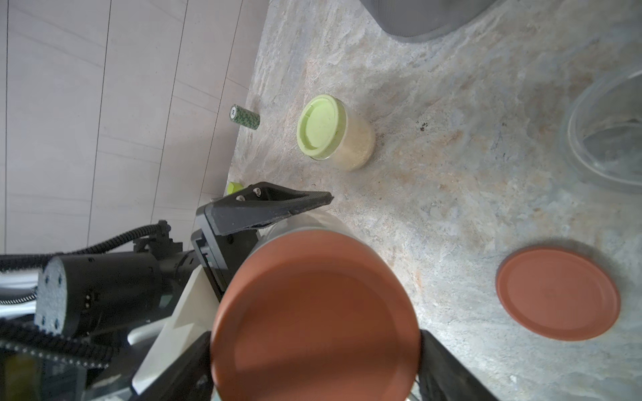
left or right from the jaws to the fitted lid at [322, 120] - Right
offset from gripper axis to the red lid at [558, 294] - 24.4 centimetres to the right; 7.9 centimetres down
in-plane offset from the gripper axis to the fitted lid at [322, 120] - 1.3 centimetres to the right; 5.5 centimetres up
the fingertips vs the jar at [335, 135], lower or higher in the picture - Lower
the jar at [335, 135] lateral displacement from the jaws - 3.0 centimetres to the right
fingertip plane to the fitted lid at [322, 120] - 27.4 centimetres
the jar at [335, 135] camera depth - 30.0 centimetres
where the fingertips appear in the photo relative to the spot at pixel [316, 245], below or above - Below
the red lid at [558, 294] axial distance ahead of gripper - 10.5 centimetres
